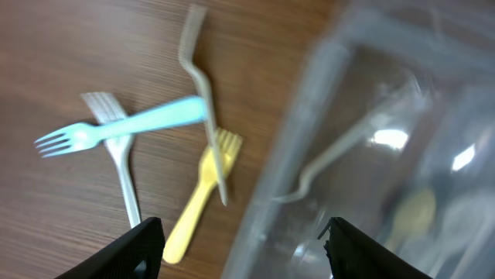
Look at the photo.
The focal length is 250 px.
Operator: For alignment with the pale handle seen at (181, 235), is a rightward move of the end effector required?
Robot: no
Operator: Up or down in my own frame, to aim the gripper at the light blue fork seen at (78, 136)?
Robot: down
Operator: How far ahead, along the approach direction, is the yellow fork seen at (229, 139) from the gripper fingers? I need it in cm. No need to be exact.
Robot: 14 cm
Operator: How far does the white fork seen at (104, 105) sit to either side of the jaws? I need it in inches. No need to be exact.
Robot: 5 in to the left
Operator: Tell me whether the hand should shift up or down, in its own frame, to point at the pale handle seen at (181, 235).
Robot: down
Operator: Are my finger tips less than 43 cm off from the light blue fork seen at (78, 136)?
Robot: yes
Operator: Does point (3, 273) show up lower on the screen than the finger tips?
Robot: yes
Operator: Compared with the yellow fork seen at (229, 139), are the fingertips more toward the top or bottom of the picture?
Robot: bottom
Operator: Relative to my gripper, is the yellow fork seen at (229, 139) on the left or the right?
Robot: left
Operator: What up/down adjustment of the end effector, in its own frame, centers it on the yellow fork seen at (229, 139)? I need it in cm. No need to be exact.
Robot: 3 cm down
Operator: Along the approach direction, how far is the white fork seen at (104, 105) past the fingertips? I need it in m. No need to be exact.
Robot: 0.14 m
